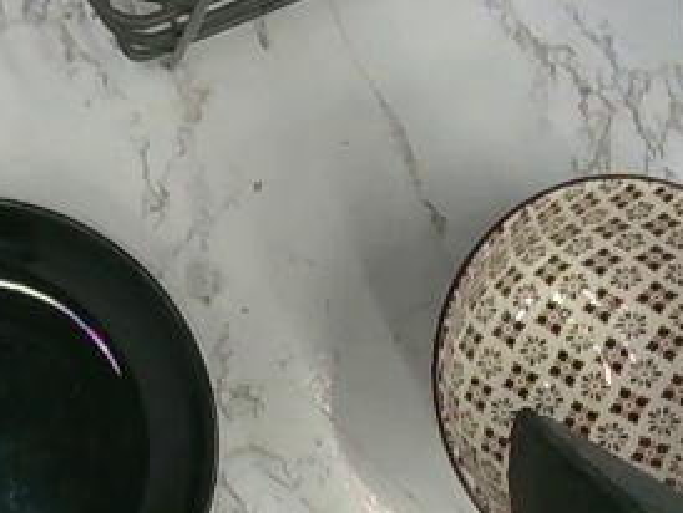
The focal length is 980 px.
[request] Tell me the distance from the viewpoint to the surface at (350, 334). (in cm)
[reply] 32.8 cm
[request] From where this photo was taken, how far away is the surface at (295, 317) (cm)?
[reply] 32.4 cm
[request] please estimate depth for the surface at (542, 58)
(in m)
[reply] 0.362 m
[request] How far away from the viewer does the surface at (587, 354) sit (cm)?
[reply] 33.1 cm
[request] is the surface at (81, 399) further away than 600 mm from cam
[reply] no
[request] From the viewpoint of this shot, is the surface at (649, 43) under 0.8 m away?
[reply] yes
